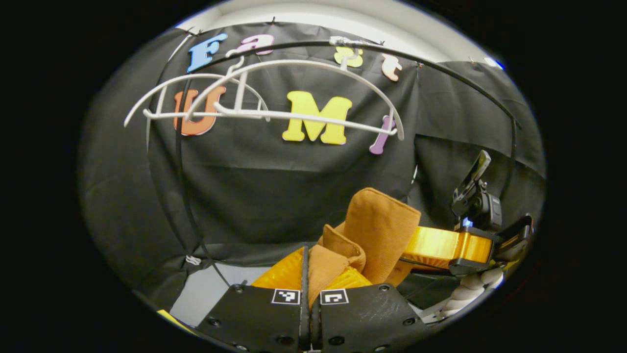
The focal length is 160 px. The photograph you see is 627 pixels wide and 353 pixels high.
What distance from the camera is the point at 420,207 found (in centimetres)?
89.9

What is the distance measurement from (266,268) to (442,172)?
4.554ft

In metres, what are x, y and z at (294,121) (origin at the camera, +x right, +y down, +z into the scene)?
(-0.087, -0.307, 0.681)

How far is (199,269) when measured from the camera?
711 millimetres

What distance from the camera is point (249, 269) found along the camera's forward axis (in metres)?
0.869

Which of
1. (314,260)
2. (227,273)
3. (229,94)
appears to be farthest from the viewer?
(227,273)

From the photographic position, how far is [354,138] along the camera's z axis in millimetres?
793

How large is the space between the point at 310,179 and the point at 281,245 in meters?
0.555

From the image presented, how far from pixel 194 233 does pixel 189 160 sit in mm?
527

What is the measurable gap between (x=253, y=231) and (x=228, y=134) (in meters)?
0.634

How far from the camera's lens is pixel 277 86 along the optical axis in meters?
0.615

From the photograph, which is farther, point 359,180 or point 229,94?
point 359,180

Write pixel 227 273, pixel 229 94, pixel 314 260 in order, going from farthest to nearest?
pixel 227 273, pixel 229 94, pixel 314 260

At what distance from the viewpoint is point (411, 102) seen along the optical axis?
72.0cm

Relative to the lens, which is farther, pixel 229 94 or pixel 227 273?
pixel 227 273

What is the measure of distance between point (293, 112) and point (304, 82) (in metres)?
0.198

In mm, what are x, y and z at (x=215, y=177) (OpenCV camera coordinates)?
(-485, -12, 676)

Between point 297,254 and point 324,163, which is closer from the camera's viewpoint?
point 297,254

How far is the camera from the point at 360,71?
0.659 m

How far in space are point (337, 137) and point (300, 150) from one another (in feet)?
0.661

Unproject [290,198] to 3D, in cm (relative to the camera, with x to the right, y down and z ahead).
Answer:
(-12.2, 11.3, 83.3)

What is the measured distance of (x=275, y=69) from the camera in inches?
22.60

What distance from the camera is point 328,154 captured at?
78.9 centimetres
